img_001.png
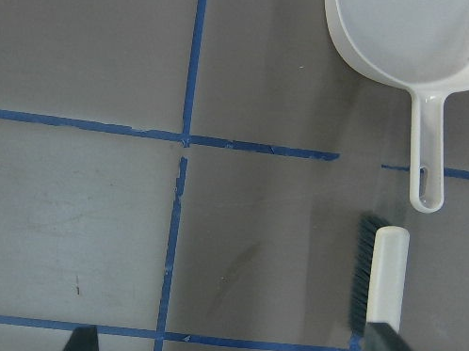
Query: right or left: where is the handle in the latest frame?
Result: right
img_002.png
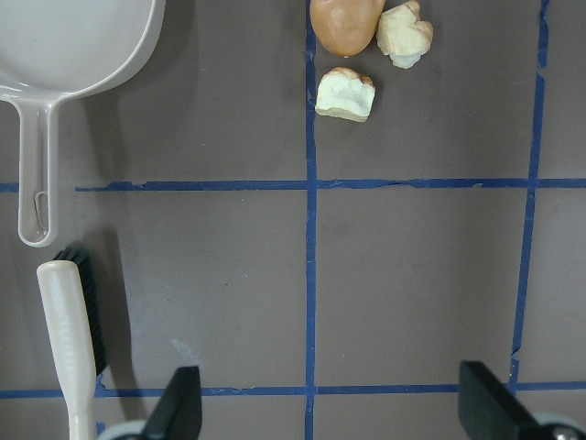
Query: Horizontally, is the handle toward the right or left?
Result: left
